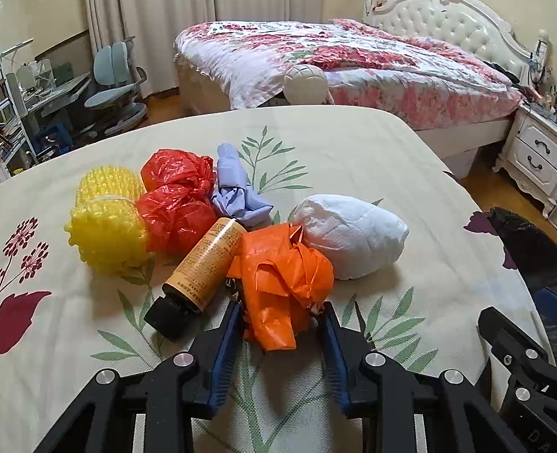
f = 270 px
the spot at pixel (112, 102) depth from viewpoint (metres): 1.63
the spot at pixel (395, 165) or the spot at pixel (302, 89) in front: spot at pixel (395, 165)
camera-to-spot at pixel (133, 280) distance (metres): 0.14
sensor-to-spot at pixel (83, 88) distance (metres): 1.48
the spot at pixel (81, 88) depth estimate (metres): 1.45
est. distance the spot at pixel (133, 280) to the spot at pixel (83, 88) (metres): 2.30
camera-to-spot at pixel (316, 251) distance (metres): 0.11
